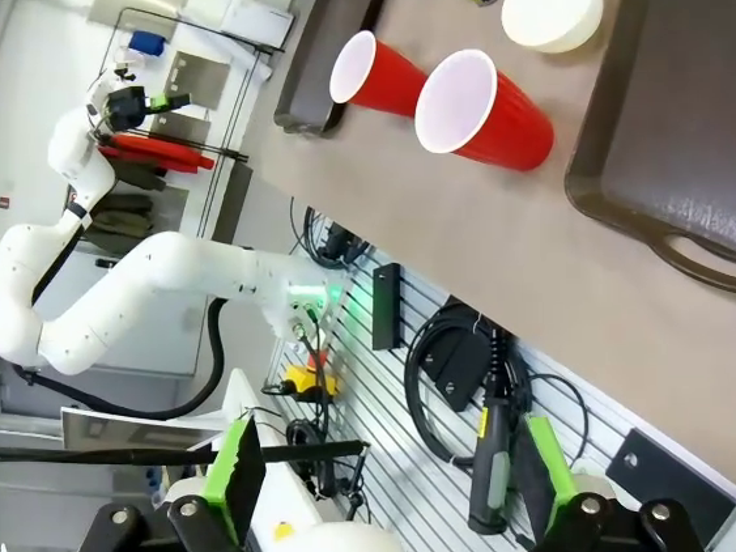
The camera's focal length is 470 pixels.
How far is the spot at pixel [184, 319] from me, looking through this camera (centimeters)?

Its depth is about 431.1 cm.

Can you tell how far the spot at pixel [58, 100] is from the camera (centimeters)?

300.2 cm from the camera.

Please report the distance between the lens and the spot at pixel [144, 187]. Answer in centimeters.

Around 358.7 cm.

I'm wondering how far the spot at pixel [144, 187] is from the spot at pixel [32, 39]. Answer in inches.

approx 63.5 in

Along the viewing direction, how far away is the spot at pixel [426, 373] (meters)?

Estimated at 0.709 m.

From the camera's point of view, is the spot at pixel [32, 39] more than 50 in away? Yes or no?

yes

